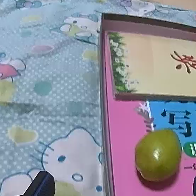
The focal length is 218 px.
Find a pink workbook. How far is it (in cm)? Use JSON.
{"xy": [130, 179], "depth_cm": 19.4}
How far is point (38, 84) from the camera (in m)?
0.24
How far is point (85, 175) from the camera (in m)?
0.19
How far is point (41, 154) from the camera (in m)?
0.20
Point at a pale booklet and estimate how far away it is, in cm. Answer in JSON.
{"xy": [172, 66], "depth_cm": 29.9}
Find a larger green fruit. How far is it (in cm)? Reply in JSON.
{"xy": [158, 155], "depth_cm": 17.3}
